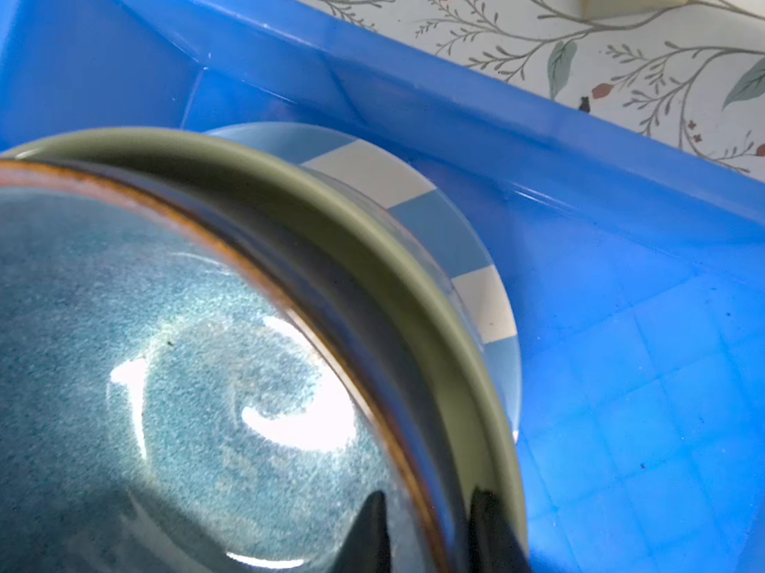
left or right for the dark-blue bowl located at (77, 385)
My answer: left.
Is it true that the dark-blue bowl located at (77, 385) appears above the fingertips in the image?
Yes.
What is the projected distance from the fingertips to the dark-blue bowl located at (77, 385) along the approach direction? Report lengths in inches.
Roughly 1.5 in ahead of the tips.
